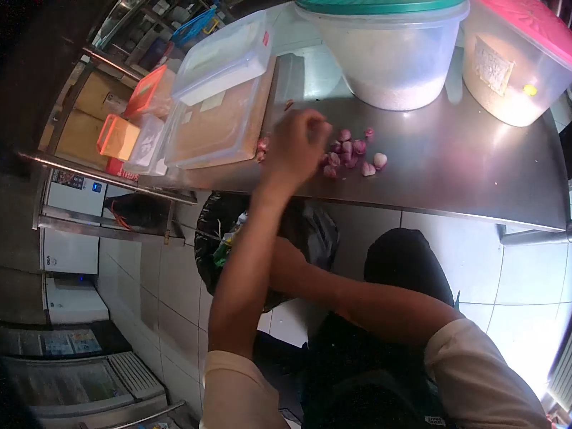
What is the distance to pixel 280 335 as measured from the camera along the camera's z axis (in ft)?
2.508

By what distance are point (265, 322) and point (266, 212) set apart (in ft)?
2.144

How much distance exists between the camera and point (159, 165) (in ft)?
1.971

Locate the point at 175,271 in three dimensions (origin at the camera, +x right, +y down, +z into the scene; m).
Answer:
(-0.627, 0.314, 1.093)

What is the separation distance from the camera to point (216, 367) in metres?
0.231

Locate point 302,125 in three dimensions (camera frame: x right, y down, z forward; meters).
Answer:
(0.021, -0.125, 0.289)

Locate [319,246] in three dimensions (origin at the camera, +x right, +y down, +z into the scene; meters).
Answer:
(0.071, 0.068, 0.463)

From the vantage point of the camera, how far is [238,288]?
275 mm

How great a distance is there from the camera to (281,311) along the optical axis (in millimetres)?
765

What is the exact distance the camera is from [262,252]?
0.912 feet

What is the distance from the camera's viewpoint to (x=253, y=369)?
244 millimetres

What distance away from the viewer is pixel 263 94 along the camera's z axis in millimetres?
461

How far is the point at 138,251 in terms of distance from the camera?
126.4 centimetres
